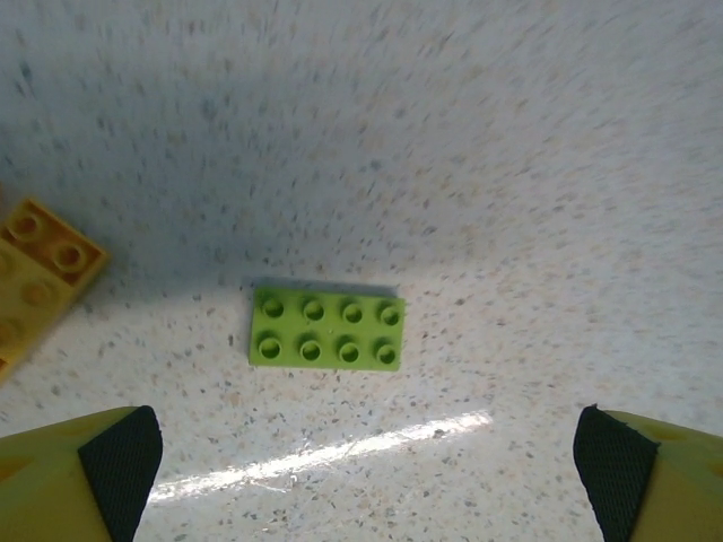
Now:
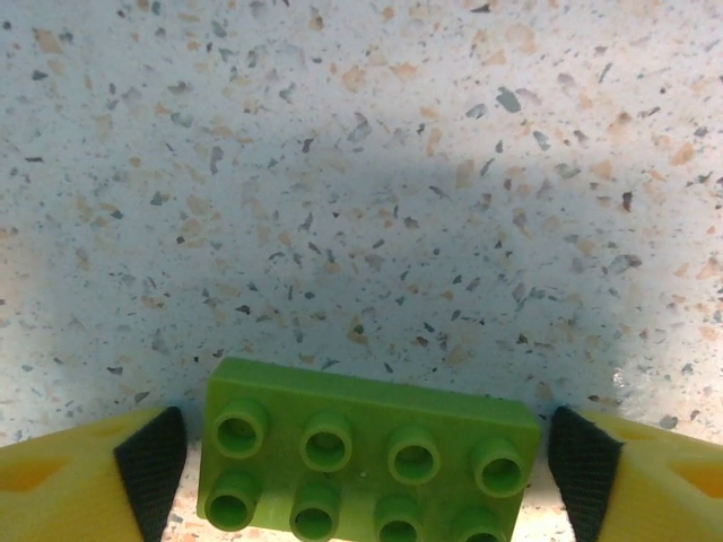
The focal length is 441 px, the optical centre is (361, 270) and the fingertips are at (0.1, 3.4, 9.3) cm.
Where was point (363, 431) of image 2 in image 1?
[330, 305]
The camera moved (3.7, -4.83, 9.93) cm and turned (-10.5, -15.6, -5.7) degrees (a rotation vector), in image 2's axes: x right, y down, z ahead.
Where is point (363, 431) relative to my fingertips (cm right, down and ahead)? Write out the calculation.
Match in image 1: (330, 305)
Lens distortion: small
Without the rotation = (330, 305) rotated by (10.5, 15.6, 5.7) degrees = (452, 226)
Parallax in y = 226 - 431 = -205 px
Pixels from centre = 226 - 270 = -44 px
Depth = (focal length · move down - pixels from centre · move ahead) / parallax = (441 · (-4.83) - (-44) · 9.93) / (-205) = (-2130.03 - (-436.92)) / (-205) = -1693.11 / (-205) = 8.3 cm
Right of the camera = (x - centre x) · depth / focal length = (363 - 361) · 8.3 / 441 = 0.0 cm
Down from the camera = (y - centre y) · depth / focal length = (431 - 270) · 8.3 / 441 = 3.0 cm
From the fingertips = (right, down, depth) - fingertips = (0.0, 3.0, 8.3) - (0.1, 3.4, 9.3) = (-0.1, -0.4, -1.0) cm
Would the fingertips close on that exact spot? yes
